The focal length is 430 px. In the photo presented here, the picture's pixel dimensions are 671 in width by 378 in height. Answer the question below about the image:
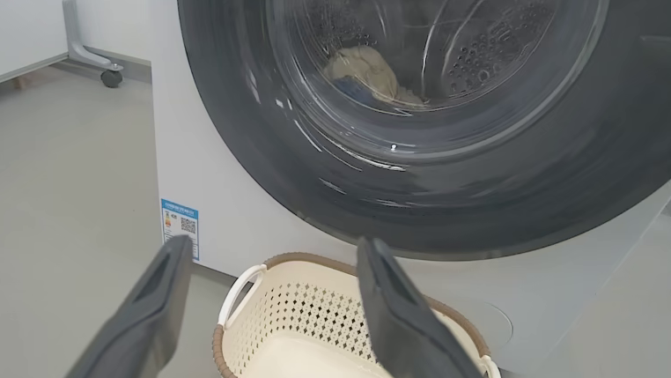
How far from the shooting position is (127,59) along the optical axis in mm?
1376

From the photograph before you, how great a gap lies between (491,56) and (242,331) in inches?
16.79

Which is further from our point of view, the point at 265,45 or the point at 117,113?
the point at 117,113

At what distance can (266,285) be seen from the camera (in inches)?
22.39

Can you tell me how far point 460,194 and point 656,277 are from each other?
0.72 m

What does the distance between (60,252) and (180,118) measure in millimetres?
372

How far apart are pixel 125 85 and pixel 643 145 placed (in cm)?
133.6

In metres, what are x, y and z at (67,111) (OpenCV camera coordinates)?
(-0.752, -0.218, 1.106)

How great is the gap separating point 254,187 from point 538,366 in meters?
0.45

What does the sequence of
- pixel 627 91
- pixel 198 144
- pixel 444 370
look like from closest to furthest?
pixel 444 370 → pixel 627 91 → pixel 198 144

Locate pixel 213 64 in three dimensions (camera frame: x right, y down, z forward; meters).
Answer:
(-0.137, -0.139, 0.466)

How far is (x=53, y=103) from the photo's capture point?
1.13 m

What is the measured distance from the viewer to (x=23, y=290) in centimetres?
60.9

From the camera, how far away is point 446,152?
1.601 feet

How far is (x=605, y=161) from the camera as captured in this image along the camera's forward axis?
16.04 inches

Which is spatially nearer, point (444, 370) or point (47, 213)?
point (444, 370)

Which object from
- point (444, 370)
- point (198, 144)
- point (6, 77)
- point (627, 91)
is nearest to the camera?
point (444, 370)

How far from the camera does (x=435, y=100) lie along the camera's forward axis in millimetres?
525

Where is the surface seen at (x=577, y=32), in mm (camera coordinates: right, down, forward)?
(207, -136, 398)

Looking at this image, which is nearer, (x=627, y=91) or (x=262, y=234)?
(x=627, y=91)

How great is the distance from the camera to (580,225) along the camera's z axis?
43.8 cm

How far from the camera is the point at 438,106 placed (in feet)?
1.71

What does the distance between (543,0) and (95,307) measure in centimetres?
68.8
